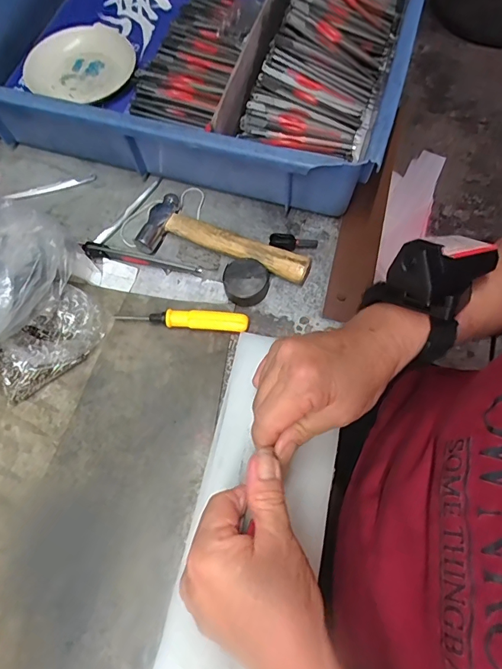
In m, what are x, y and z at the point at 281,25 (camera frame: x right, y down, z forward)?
(0.029, -0.298, 0.420)

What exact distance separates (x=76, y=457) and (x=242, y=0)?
1.726 ft

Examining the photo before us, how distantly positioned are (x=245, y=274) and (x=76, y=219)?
18.5cm

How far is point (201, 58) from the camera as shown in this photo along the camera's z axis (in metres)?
0.469

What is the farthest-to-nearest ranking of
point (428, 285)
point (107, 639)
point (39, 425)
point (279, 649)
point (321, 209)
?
point (321, 209), point (39, 425), point (107, 639), point (428, 285), point (279, 649)

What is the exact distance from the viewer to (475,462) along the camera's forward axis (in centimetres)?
23.1

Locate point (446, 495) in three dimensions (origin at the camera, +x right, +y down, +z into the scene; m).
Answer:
(0.110, 0.091, 0.245)

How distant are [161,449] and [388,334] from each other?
19.2cm

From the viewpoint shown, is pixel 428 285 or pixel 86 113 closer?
pixel 428 285

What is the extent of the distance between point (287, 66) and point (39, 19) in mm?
318

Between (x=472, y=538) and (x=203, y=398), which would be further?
(x=203, y=398)

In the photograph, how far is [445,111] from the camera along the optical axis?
1435mm

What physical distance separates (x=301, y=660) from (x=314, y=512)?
0.363 ft

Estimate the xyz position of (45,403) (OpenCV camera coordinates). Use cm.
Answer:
(-16.8, 5.6, 35.6)

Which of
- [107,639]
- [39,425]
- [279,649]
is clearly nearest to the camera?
[279,649]

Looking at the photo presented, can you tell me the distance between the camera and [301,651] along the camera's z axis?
20.3cm

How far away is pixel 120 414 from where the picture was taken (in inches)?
13.86

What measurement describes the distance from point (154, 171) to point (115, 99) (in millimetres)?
103

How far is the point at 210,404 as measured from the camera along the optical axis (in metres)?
0.351

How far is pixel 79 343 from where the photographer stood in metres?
0.361

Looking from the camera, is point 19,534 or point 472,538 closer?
point 472,538

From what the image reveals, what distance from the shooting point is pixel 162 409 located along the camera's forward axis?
35.3 cm

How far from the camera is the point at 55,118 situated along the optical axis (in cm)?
38.4
